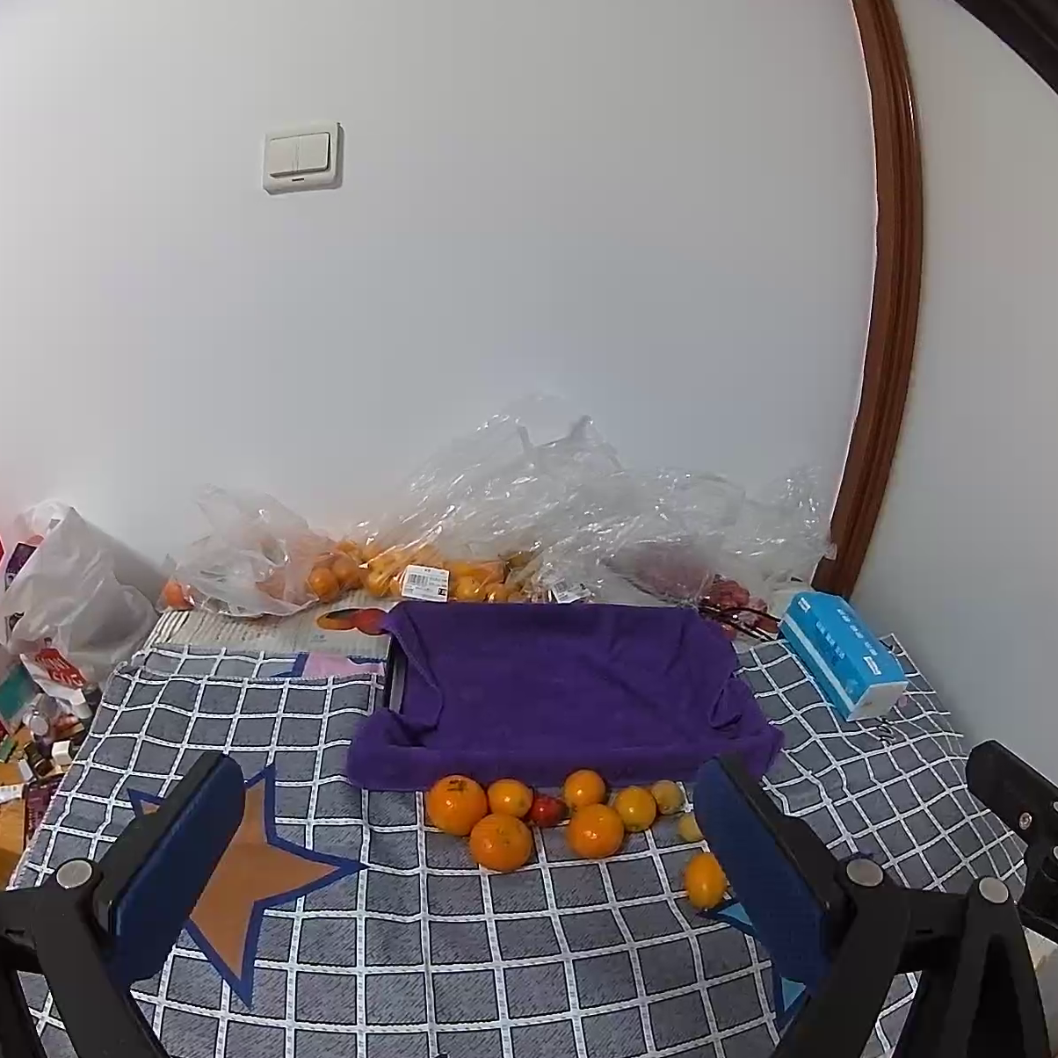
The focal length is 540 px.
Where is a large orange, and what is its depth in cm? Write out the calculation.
Position in the image: (458, 804)
Edge pixels: (433, 784), (476, 823)
Size in the image = √((476 − 433)² + (823 − 784)²) = 58 px
Real size ≈ 4.0 cm
Depth = focal length × real size / size in the image = 540 × 4.0 / 58 = 37.2 cm
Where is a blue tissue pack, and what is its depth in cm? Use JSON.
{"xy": [863, 681], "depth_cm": 42.9}
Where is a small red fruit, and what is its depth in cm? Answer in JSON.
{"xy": [546, 812], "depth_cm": 36.7}
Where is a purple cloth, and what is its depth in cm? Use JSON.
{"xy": [531, 692], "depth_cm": 49.0}
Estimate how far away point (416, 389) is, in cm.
58.8
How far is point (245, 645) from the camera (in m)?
0.526
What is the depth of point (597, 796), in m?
0.373
